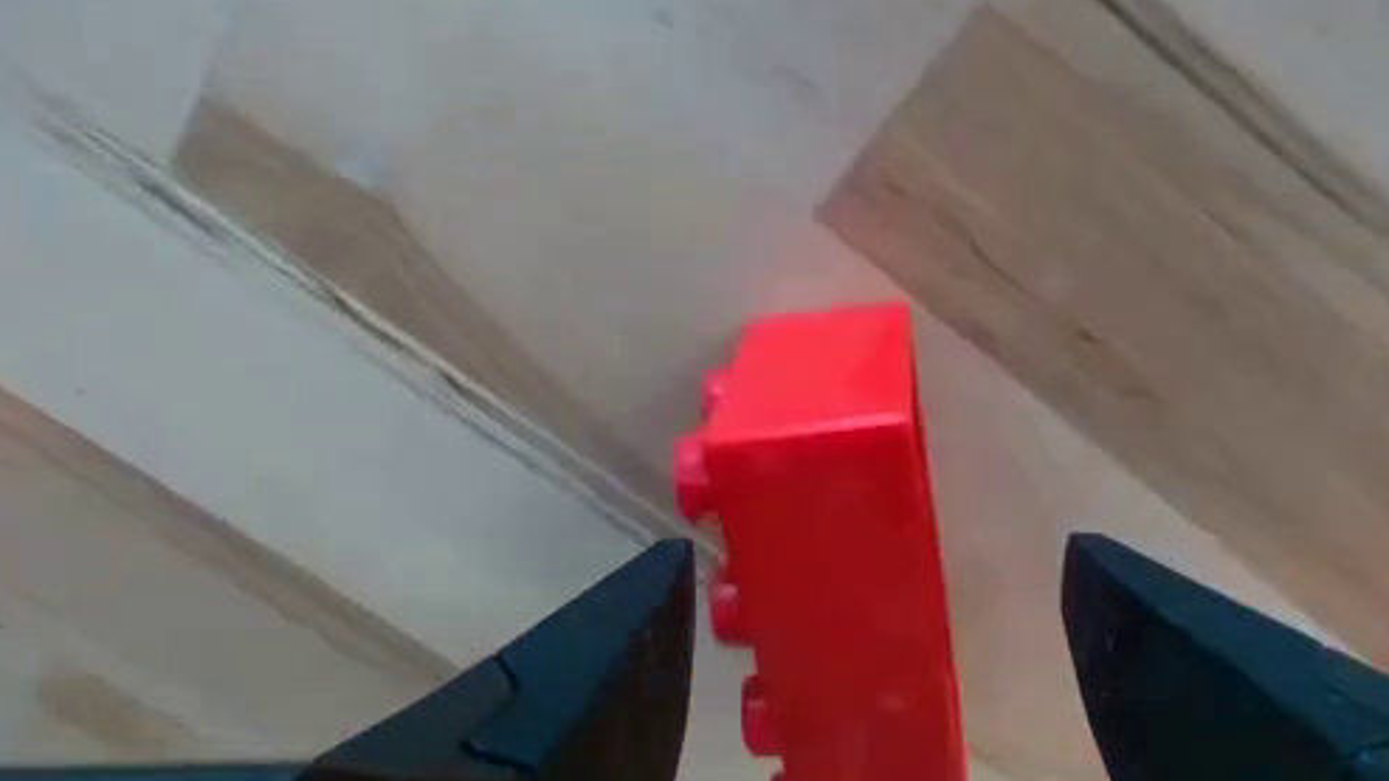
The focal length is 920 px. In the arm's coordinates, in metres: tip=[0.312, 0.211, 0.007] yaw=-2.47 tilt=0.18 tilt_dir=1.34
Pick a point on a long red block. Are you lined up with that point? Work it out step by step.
Long red block: at (838, 632)
Where the gripper would land: (889, 573)
Error right in the image ≈ -0.004 m
Error up in the image ≈ 0.005 m (measured in the arm's xy plane; from this camera angle, the point appears below the landing spot)
Image right, in the arm's axes = (cos(yaw), sin(yaw)) = (cos(-2.47), sin(-2.47)) = (-0.783, -0.622)
Image up, in the arm's axes = (-sin(yaw), cos(yaw)) = (0.622, -0.783)
Move = error right * image right + error up * image up = -0.004 * (-0.783, -0.622) + 0.005 * (0.622, -0.783) = (0.006, -0.001) m
Goal = tip + move = (0.312, 0.211) + (0.006, -0.001) = (0.318, 0.210) m
Length of the move = sqrt(0.006^2 + (-0.001)^2) = 0.006 m
Lined up (within 0.02 m)? 0.006 < 0.02, so yes
